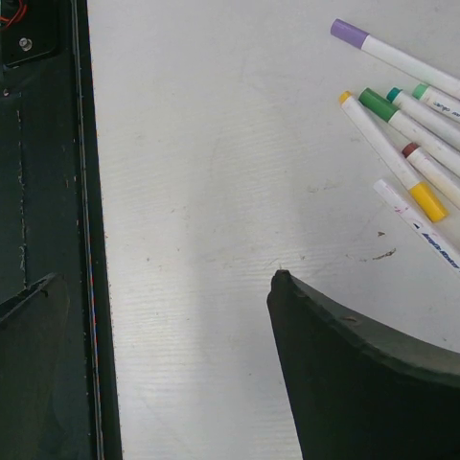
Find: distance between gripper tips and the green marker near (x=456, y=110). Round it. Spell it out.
eleven inches
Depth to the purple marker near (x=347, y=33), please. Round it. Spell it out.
thirteen inches
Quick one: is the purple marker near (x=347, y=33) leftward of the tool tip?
no
